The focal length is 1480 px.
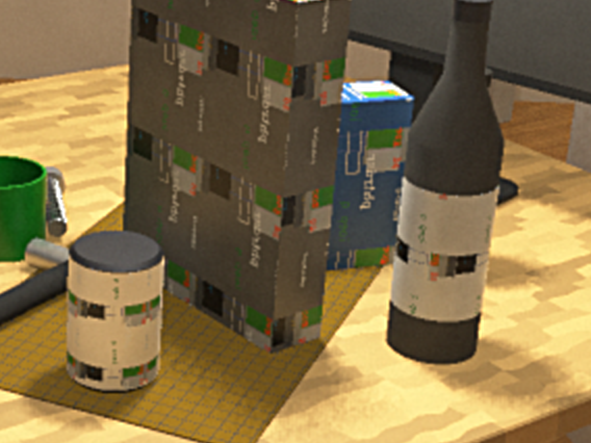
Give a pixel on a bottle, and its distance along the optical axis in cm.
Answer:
(448,202), 119.1 cm

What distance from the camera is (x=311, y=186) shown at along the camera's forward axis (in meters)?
1.195

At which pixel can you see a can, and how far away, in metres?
(115, 310), 1.117 metres

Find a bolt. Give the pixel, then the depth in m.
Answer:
(55, 202), 1.438 m

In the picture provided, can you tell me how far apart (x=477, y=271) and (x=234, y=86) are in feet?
0.812

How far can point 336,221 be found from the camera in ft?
4.518

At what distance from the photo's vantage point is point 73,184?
61.13 inches

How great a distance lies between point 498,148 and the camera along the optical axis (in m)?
1.189

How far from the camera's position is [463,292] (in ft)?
4.015

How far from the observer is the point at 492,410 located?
3.881 feet

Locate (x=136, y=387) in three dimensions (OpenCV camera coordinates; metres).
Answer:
(-0.124, 0.130, 1.150)

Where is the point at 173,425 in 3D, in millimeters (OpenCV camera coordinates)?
(-91, 153, 1113)

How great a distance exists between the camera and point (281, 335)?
1233 millimetres

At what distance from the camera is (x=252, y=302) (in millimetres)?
1235
